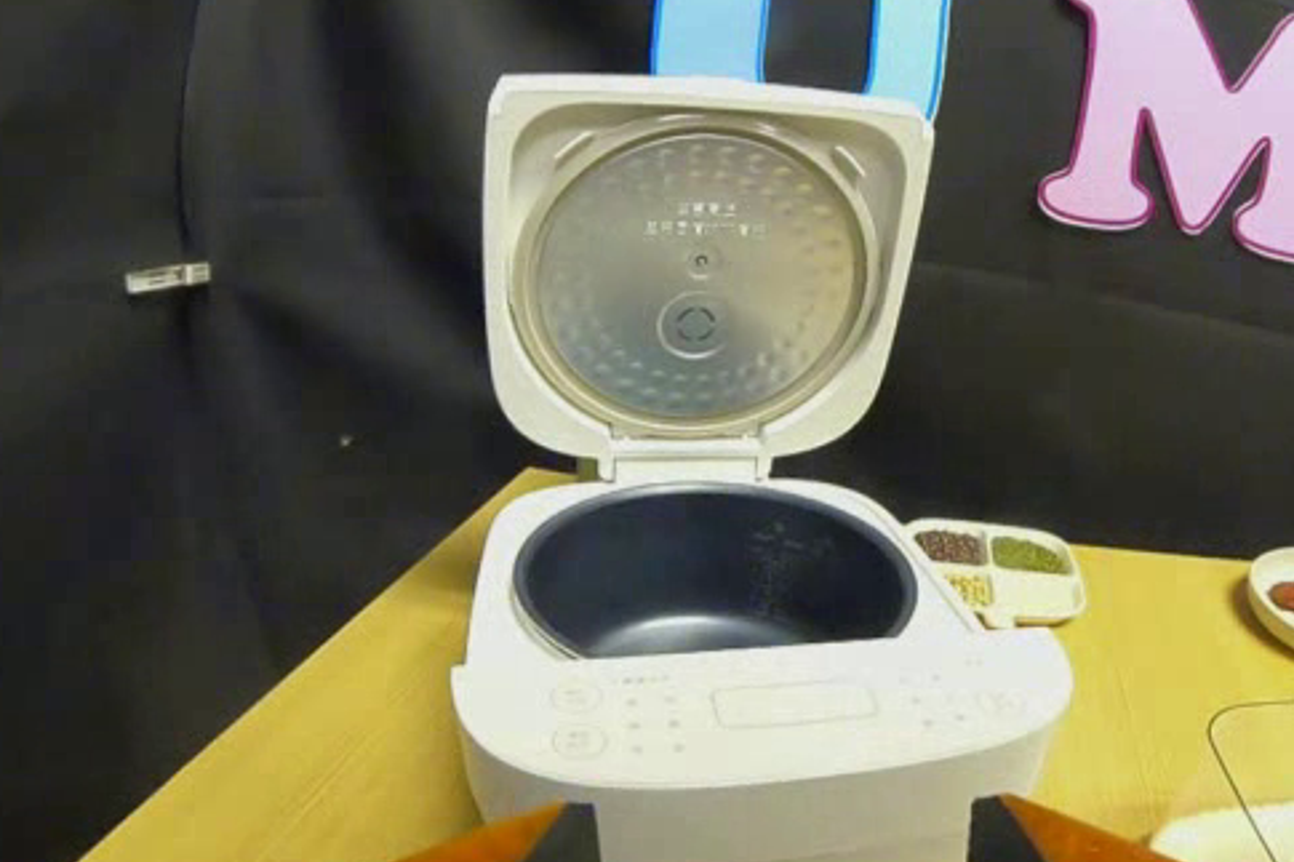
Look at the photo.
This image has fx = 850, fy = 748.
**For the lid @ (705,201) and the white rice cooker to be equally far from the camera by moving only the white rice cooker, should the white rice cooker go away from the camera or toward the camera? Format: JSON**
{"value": "away from the camera"}

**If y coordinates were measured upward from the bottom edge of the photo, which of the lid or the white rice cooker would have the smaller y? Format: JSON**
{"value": "the white rice cooker"}

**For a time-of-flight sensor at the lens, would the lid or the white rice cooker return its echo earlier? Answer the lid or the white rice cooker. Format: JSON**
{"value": "the white rice cooker"}

